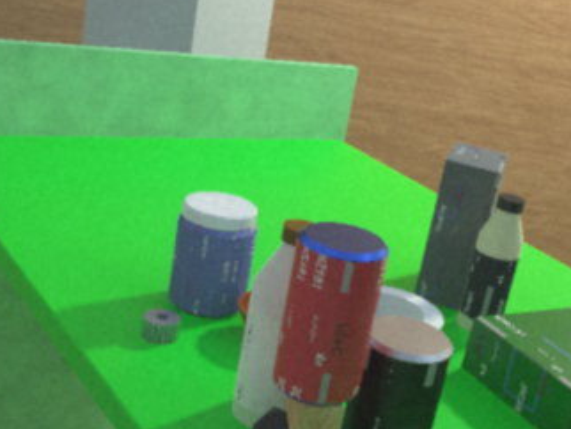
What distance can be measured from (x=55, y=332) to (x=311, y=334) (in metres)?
0.344

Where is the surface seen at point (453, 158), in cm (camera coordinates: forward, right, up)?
(100.2, 18.8, 6.3)

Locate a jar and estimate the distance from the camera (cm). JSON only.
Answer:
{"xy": [213, 254], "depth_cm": 89.1}

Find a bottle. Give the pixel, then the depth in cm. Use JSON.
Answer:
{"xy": [493, 263], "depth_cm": 95.9}

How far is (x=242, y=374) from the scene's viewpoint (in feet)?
2.446

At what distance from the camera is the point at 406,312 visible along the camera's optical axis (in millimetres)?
929

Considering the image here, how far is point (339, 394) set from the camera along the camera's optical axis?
0.645 meters

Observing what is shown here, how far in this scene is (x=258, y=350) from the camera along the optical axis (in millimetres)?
726

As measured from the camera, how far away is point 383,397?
68.6 centimetres

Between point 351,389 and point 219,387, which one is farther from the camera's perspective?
point 219,387

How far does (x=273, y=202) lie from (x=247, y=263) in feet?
1.260

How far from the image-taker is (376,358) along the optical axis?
2.242 feet

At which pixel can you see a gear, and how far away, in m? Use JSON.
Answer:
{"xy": [160, 327], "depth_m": 0.850}

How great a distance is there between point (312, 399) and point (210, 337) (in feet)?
0.847

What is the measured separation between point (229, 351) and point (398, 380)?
0.231m

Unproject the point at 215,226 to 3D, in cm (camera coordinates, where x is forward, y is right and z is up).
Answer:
(88.4, -6.7, -1.2)

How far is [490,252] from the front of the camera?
0.958m

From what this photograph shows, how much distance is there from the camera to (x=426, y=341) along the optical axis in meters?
0.700
